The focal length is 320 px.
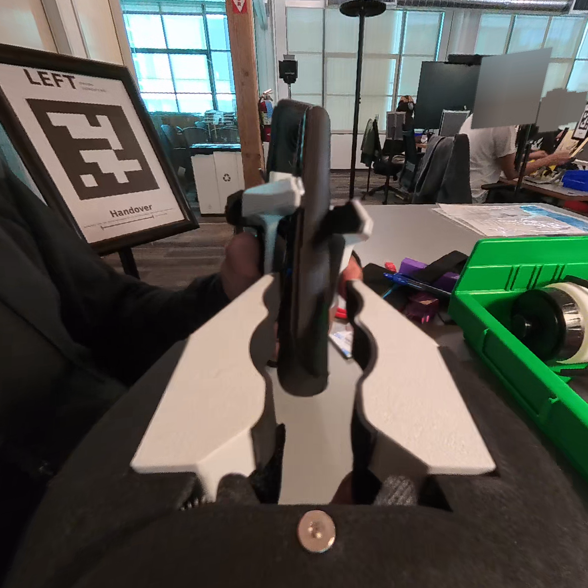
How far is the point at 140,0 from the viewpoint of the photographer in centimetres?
438.0

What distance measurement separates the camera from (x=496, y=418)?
7.0cm

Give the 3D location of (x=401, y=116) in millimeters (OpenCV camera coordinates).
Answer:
(1252, -1979, 3669)

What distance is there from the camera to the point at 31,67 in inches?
21.06

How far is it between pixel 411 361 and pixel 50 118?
67.1 centimetres

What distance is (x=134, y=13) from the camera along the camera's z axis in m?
4.50

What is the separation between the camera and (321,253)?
0.14m

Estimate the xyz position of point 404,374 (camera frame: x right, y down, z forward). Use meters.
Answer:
(0.030, 0.022, 0.083)

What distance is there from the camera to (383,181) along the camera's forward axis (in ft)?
15.75

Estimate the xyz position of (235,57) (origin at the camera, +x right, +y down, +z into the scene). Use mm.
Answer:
(-422, -1812, 2646)

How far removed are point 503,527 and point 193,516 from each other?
0.05m

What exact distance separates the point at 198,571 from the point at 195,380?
4.3 centimetres

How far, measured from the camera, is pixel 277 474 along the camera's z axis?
0.20 m

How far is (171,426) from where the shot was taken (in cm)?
7.1

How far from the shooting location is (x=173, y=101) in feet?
15.91

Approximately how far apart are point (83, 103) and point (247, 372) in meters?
0.69

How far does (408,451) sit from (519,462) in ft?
0.07
